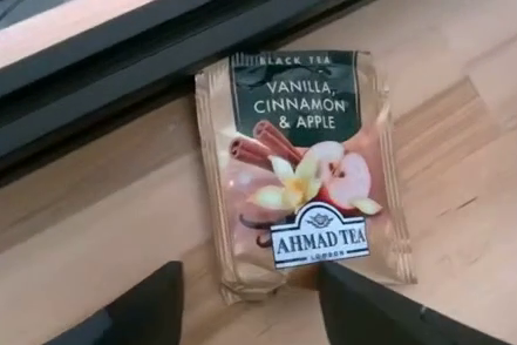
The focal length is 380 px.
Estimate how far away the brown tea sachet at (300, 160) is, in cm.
11.3
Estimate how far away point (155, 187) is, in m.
0.109
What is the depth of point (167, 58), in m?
0.097
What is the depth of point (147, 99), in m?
0.106
